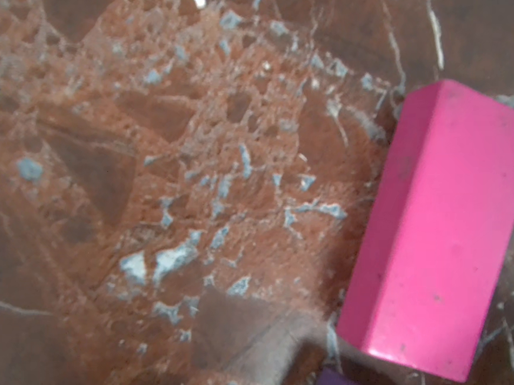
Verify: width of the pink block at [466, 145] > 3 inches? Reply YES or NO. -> NO
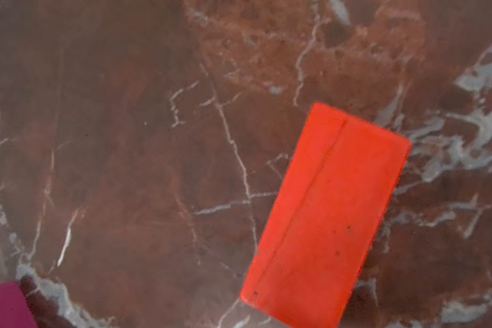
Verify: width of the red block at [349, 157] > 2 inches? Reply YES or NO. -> NO
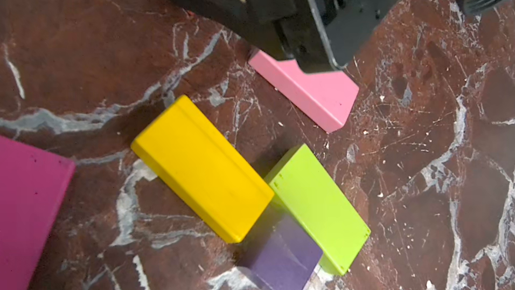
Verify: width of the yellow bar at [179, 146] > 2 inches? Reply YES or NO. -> NO
